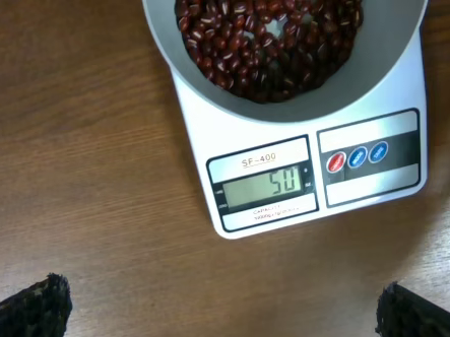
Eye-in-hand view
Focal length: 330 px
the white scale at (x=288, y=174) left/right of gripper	Right.
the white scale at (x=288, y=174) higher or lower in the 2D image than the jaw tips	Higher.
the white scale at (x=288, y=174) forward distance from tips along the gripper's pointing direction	13.0 cm.
